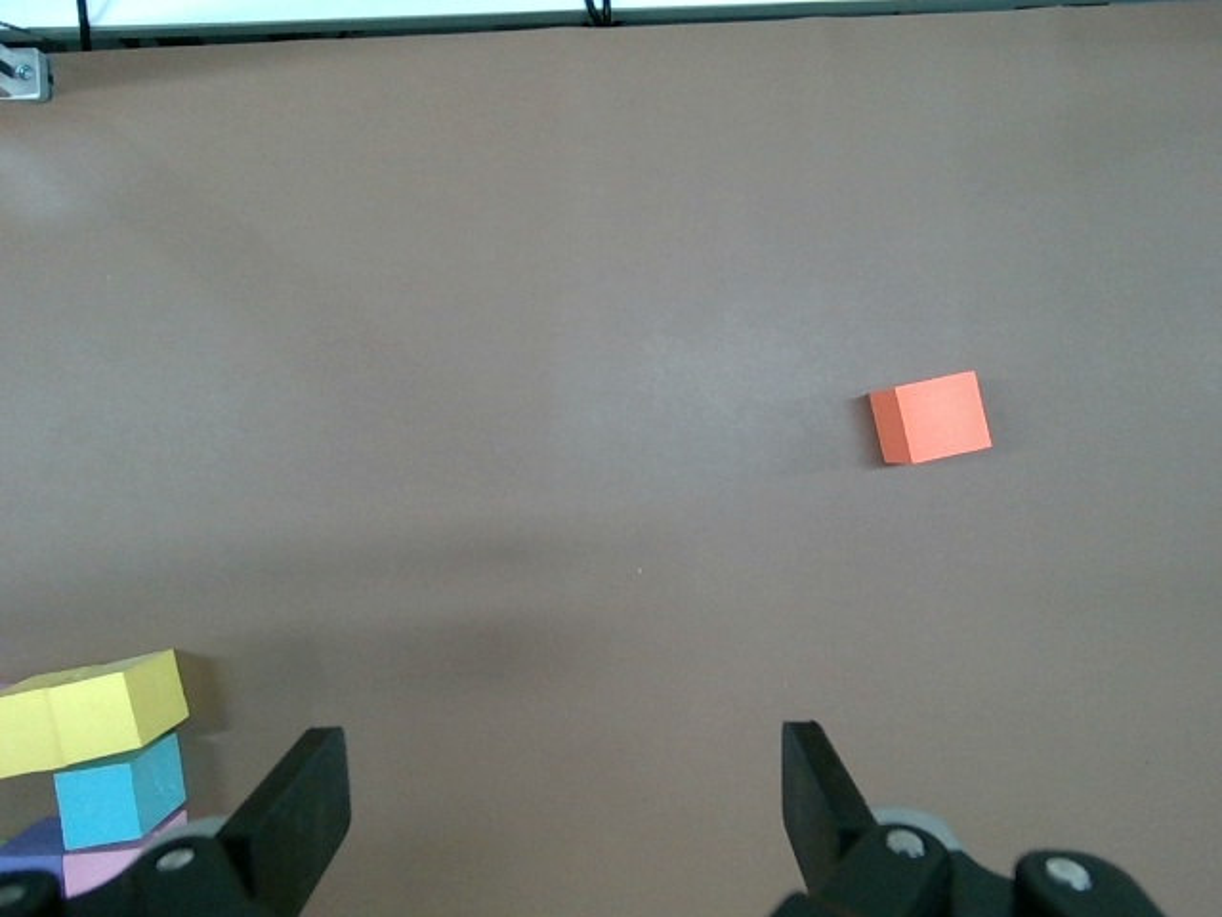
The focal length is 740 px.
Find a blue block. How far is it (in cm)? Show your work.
Pixel: (117, 797)
Opposite edges: (108, 756), (137, 839)
Size in pixels = √((137 − 108)² + (839 − 756)²) = 88 px
Physical size ≈ 6.6 cm
Depth = focal length × physical size ÷ size in pixels = 740 × 6.6 ÷ 88 = 55.5 cm
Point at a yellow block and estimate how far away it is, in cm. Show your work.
Pixel: (96, 711)
Opposite edges: (80, 670), (97, 758)
Size in pixels = √((97 − 80)² + (758 − 670)²) = 90 px
Physical size ≈ 6.8 cm
Depth = focal length × physical size ÷ size in pixels = 740 × 6.8 ÷ 90 = 55.9 cm
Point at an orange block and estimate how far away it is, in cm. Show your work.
Pixel: (930, 419)
Opposite edges: (922, 382), (938, 457)
Size in pixels = √((938 − 922)² + (457 − 382)²) = 77 px
Physical size ≈ 5.7 cm
Depth = focal length × physical size ÷ size in pixels = 740 × 5.7 ÷ 77 = 54.8 cm
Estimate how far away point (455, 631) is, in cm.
61.1
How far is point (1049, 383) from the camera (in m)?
0.602
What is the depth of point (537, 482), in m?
0.609
